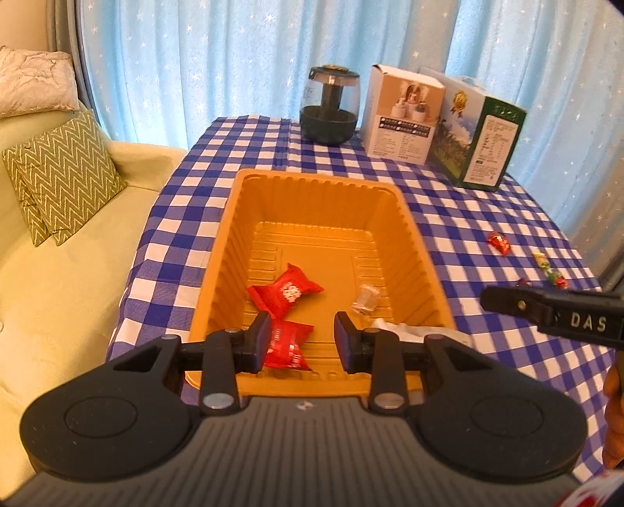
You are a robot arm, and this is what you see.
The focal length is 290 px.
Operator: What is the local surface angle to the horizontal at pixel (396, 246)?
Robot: 75°
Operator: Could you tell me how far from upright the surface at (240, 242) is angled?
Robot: 14°
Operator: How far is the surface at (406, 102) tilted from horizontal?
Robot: 88°
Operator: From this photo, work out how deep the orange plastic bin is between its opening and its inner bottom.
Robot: 62 mm
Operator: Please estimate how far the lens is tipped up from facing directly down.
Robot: 45°
